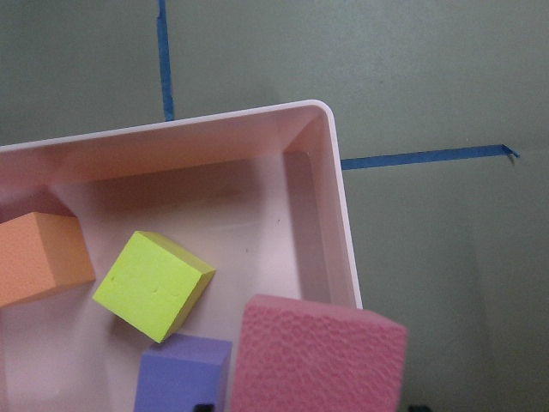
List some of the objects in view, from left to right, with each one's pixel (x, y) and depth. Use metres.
- orange block: [42, 255]; 0.306 m
- yellow block: [154, 283]; 0.302 m
- blue tape: [162, 33]; 0.385 m
- purple block: [180, 373]; 0.295 m
- pink plastic bin: [257, 195]; 0.366 m
- blue tape: [501, 149]; 0.364 m

